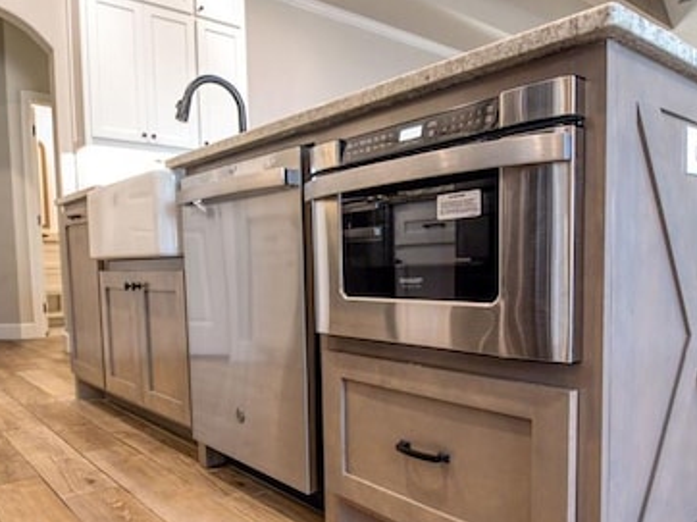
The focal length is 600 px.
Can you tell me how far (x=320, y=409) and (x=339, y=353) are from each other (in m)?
0.18

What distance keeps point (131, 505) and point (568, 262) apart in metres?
1.28

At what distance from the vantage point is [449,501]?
995 millimetres

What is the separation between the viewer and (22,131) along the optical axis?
215 inches

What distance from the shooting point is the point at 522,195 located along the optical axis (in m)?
0.87

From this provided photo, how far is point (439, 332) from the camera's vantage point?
99cm

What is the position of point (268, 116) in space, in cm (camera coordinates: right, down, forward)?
(-69, -124, 553)

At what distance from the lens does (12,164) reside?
5416 mm

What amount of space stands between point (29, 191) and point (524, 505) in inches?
218

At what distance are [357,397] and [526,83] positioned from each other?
666mm

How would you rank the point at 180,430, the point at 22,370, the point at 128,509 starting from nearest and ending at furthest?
the point at 128,509, the point at 180,430, the point at 22,370

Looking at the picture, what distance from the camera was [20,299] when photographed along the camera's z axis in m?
5.35

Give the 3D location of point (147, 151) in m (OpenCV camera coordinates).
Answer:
(-1.32, -0.69, 4.12)

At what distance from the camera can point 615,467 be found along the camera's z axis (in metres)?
0.81

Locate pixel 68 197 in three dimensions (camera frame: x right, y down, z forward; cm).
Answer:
(-123, -26, 276)

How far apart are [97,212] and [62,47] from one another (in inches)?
91.2

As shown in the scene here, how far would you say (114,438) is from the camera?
7.07ft

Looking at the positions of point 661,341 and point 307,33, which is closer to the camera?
point 661,341

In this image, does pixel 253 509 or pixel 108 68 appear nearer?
pixel 253 509

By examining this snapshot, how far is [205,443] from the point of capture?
178cm

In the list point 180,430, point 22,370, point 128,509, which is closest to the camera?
point 128,509

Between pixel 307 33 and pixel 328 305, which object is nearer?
pixel 328 305

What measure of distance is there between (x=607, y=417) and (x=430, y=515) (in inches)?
15.6
